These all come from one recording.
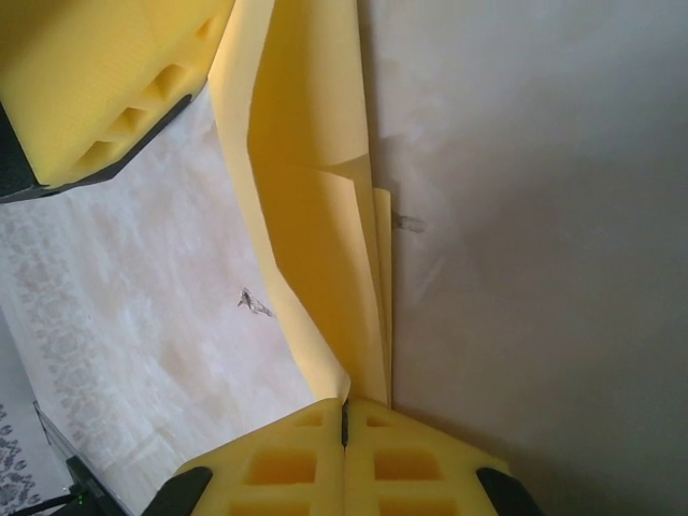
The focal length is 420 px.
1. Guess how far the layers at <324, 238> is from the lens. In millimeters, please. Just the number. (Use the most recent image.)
81
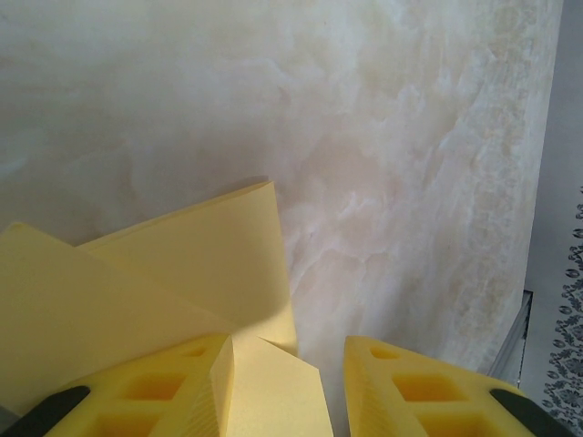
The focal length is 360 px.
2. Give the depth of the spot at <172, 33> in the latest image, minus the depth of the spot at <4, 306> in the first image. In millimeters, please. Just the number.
-466
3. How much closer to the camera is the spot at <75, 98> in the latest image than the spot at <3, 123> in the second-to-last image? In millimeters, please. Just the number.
23
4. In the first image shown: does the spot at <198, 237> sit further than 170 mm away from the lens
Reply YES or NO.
NO
